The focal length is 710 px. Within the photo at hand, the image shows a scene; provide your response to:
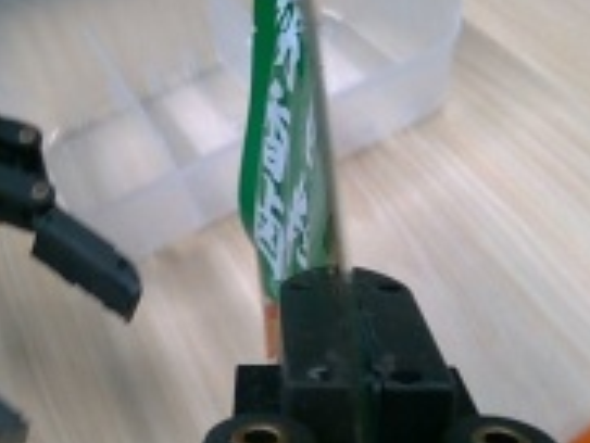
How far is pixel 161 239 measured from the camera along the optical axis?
0.347 m

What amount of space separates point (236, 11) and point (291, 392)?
1.234 feet

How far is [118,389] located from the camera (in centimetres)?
30.8

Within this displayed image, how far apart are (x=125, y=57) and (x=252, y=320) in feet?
0.627

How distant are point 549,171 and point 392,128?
82 millimetres

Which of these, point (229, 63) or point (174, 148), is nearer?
point (174, 148)

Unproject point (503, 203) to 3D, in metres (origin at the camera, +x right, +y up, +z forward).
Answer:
(0.101, 0.008, 0.350)

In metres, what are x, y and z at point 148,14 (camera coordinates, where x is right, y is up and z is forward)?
(-0.086, 0.119, 0.415)

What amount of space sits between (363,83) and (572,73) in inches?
5.48

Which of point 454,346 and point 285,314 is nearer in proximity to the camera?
point 285,314

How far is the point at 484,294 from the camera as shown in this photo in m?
0.317

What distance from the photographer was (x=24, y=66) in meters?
0.393

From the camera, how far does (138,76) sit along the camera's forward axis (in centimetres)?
43.2

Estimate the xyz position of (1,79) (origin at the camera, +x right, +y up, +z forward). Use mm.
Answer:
(-160, 77, 383)

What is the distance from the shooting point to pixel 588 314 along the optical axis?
0.303 meters

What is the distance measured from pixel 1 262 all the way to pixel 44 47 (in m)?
0.122

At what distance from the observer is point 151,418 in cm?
29.6

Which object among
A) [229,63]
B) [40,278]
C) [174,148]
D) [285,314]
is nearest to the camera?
[285,314]

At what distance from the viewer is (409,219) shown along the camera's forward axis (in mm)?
352

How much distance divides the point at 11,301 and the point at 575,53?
340 millimetres

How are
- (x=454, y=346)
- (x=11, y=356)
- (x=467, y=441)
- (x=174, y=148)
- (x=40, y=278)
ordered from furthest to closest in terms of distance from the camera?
(x=174, y=148), (x=40, y=278), (x=11, y=356), (x=454, y=346), (x=467, y=441)

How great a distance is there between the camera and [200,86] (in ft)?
1.456
